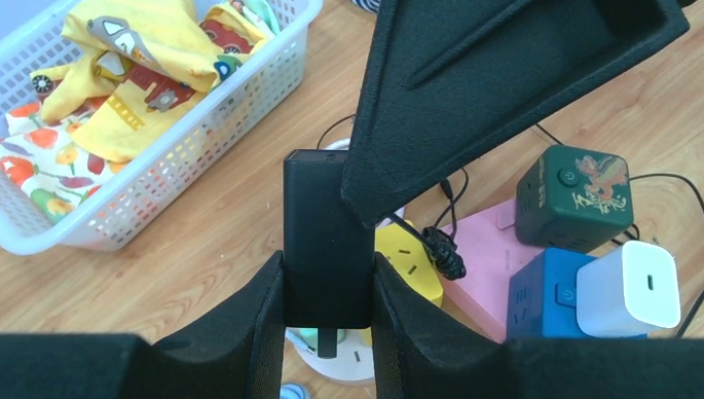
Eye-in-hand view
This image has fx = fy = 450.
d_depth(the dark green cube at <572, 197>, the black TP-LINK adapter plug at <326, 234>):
170 mm
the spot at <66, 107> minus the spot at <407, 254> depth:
169 mm
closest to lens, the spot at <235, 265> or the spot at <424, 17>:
the spot at <424, 17>
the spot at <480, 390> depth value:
45 mm
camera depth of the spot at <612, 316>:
226 mm
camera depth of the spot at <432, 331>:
82 mm
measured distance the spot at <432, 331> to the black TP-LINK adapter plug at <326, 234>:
48 mm
